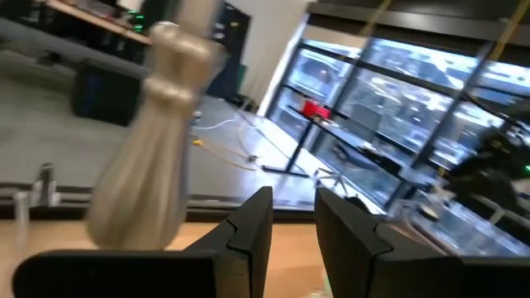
<question>vertical offset, wrist-cam image, gripper line to the lamp stem located at <153, 141>
(Unit: cm)</question>
<answer>Up by 0.7 centimeters</answer>
<question>left or right to line up w/ the lamp stem located at <153, 141>?</question>
<answer>Left</answer>
<question>how far forward must the claw go to be level with the lamp stem located at <153, 141>
(Unit: cm)</question>
<answer>5.2 centimeters</answer>
